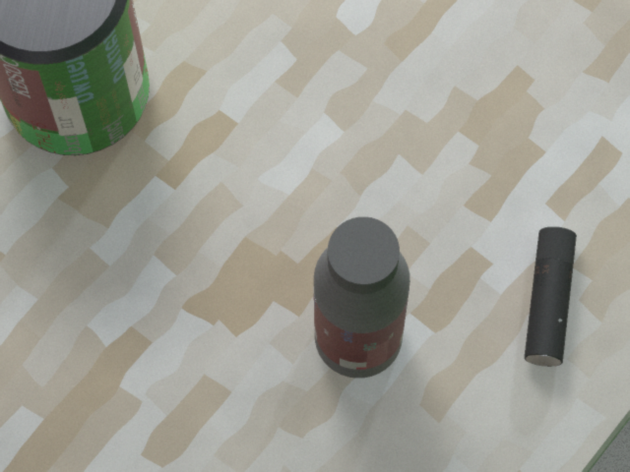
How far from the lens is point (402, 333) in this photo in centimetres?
81.5

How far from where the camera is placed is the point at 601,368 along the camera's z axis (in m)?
0.838

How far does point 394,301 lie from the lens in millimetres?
756

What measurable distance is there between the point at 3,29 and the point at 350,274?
0.193m

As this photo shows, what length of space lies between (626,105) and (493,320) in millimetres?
133

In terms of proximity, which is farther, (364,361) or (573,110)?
(573,110)

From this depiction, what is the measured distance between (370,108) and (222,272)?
11.4cm

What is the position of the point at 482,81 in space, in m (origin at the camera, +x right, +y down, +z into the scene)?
(0.085, -0.078, 0.892)

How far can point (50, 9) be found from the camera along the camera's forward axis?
78.4 centimetres

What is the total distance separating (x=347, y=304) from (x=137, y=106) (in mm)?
180

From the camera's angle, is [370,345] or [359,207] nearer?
[370,345]

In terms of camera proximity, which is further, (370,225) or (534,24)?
(534,24)

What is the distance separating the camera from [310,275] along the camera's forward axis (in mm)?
855

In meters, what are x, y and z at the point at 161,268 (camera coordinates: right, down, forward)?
(-0.074, 0.016, 0.857)

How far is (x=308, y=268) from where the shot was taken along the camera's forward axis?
856 millimetres

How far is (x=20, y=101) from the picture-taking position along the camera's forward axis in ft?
2.708

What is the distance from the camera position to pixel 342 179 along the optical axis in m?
0.873
